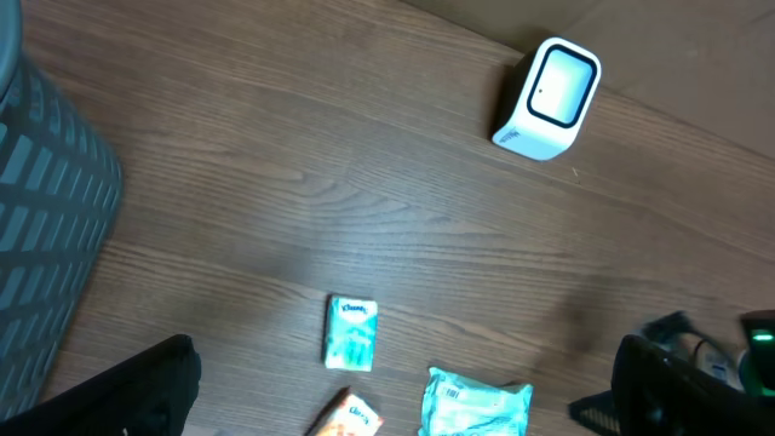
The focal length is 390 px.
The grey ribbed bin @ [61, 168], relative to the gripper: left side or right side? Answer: left
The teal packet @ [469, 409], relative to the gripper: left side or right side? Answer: right
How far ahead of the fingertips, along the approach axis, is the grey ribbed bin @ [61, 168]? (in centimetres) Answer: 16.4 centimetres
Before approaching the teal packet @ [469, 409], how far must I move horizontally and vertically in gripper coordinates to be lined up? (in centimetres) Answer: 9.4 centimetres to the right, then 33.2 centimetres down
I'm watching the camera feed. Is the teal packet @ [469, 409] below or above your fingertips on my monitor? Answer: below
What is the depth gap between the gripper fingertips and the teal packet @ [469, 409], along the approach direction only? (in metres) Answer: 0.245 metres
